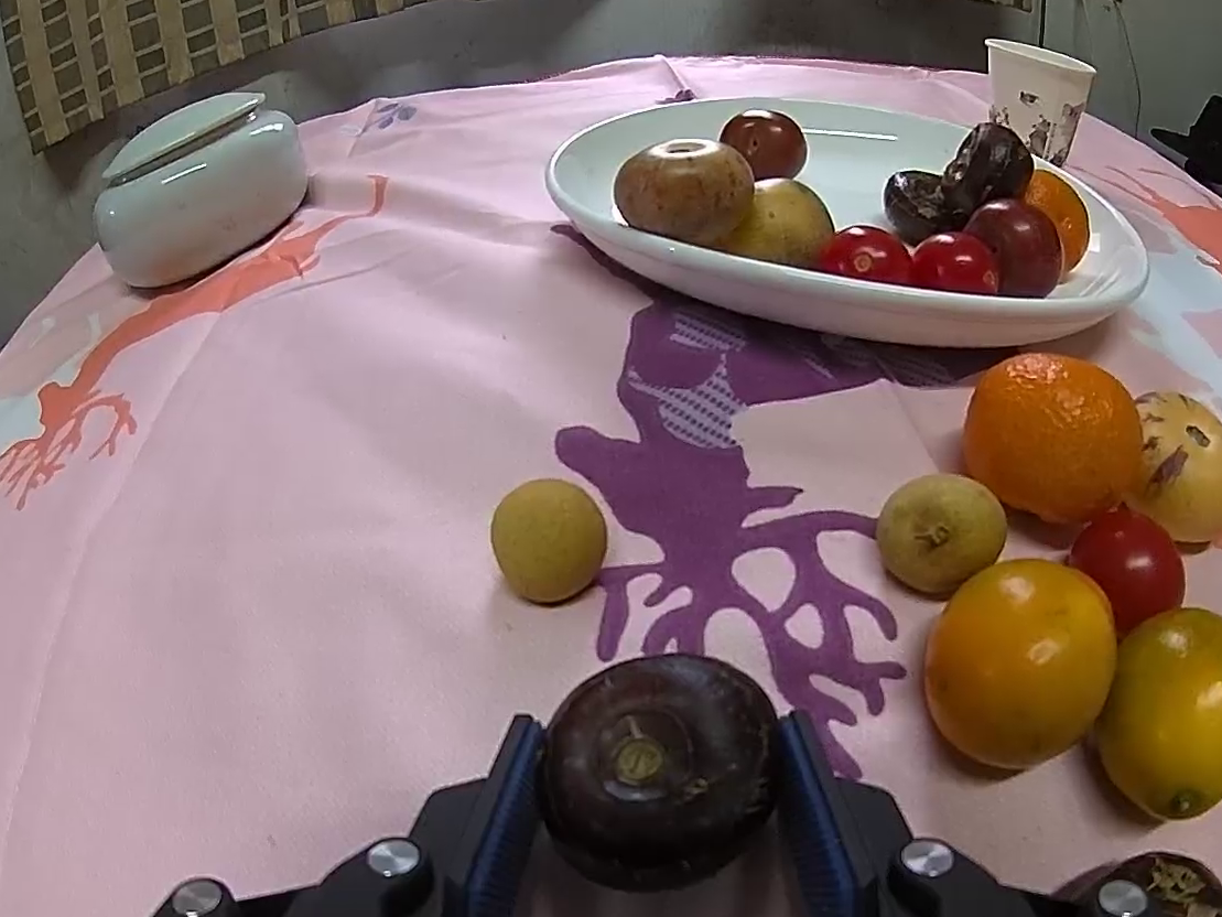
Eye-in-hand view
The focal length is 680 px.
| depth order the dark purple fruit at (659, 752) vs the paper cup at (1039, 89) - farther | the paper cup |
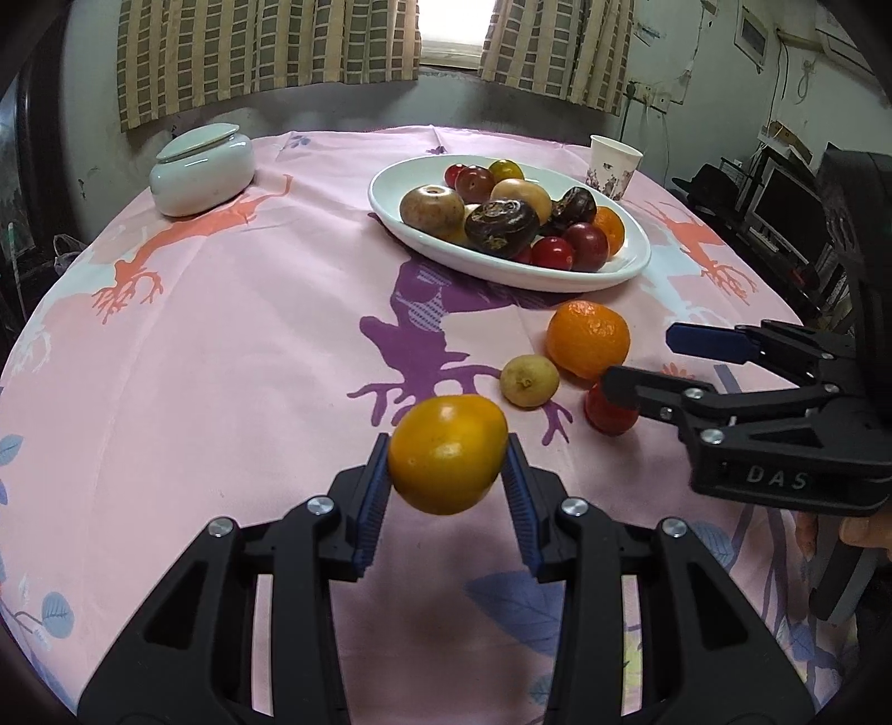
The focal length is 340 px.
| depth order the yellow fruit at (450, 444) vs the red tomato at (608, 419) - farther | the red tomato |
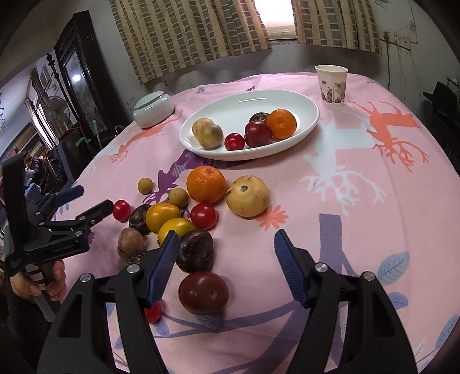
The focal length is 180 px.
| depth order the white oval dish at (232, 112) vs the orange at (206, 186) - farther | the white oval dish |
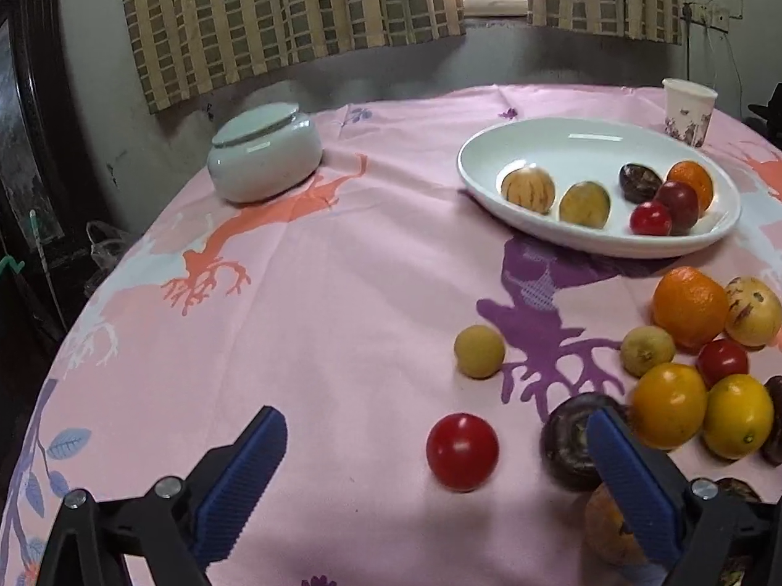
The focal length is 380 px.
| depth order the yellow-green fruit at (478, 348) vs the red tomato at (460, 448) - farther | the yellow-green fruit |
